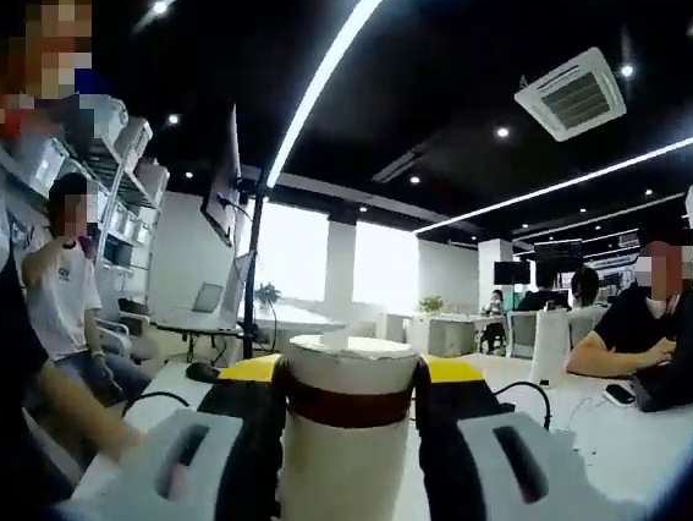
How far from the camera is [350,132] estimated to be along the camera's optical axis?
2975mm

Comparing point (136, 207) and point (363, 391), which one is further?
point (136, 207)

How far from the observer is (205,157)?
134.95 inches

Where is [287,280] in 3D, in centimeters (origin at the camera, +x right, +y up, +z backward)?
(-107.5, -37.7, -465.7)

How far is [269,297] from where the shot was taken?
10.328 feet

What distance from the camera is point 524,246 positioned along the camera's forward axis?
5688mm

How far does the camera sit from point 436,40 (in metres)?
1.439

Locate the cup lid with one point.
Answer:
(352, 347)

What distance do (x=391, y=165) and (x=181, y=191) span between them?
381.3cm

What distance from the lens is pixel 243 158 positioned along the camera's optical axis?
3.495 metres

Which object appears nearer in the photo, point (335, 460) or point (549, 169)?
point (335, 460)

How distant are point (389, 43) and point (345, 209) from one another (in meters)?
3.946

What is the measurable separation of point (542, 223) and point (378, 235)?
3.912m

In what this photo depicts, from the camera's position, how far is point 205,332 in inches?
25.43

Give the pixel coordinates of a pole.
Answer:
[256,234]

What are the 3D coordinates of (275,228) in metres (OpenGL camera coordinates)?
(-1.344, 0.604, -4.739)

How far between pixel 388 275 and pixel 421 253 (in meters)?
1.036

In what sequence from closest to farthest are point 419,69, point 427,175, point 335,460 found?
1. point 335,460
2. point 419,69
3. point 427,175

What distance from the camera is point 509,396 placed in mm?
472
